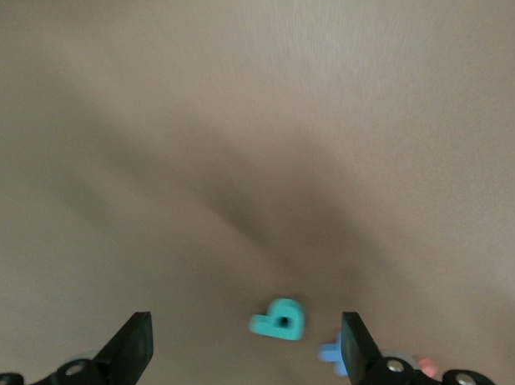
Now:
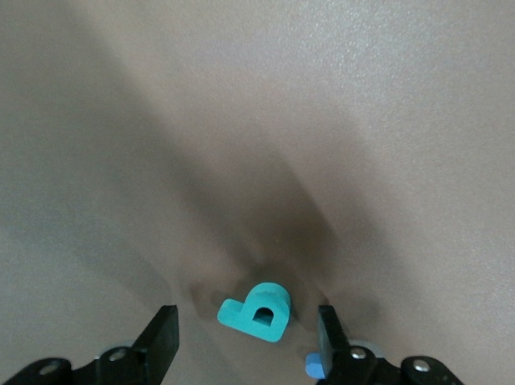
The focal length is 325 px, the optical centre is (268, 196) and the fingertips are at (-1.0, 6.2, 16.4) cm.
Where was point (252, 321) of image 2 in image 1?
[274, 327]
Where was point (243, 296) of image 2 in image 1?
[265, 310]
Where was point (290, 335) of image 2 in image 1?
[306, 333]
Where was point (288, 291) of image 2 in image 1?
[300, 302]
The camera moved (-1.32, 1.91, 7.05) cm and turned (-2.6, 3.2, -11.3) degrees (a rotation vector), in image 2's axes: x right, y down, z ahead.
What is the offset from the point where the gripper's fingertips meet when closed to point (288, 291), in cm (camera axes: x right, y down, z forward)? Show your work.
In image 1: (300, 302)
Lens distortion: small
With the camera's turn undone = (300, 302) rotated by (2.6, -3.2, 11.3) degrees = (262, 288)
Parallax in x = 262 - 288 = -26 px
Pixels from centre = 262 - 268 = -6 px
Depth = (focal length * move right - pixels from centre * move ahead) / parallax = (325 * (-1.32) - (-6) * 7.05) / (-26) = (-429 - (-42.3)) / (-26) = -386.7 / (-26) = 14.9 cm
Right of the camera = (x - centre x) * depth / focal length = (288 - 268) * 14.9 / 325 = 0.9 cm
Down from the camera = (y - centre y) * depth / focal length = (291 - 196) * 14.9 / 325 = 4.4 cm
From the fingertips = (right, down, depth) - fingertips = (0.9, 4.4, 14.9) - (-1.0, 6.2, 16.4) = (1.9, -1.8, -1.5) cm
If I closed now, would that point be between the fingertips? no
